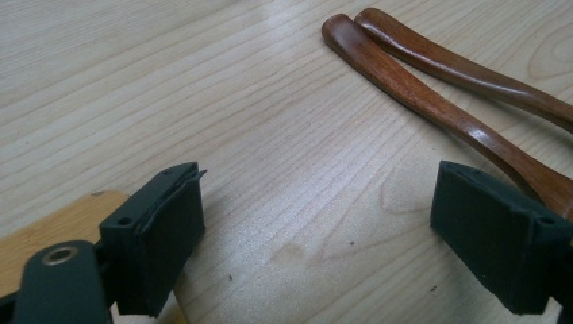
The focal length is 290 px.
depth reading for the surface at <191, 193> (cm) = 8
far object the surface at <493, 83> vs the surface at <530, 170> = surface at <493, 83>
deeper object, the surface at <460, 238> vs the surface at <53, 191> = surface at <53, 191>
closer to viewer the surface at <396, 99> vs the surface at <258, 246> = surface at <258, 246>
dist the surface at <53, 191> to the surface at <396, 99> (cm) = 14
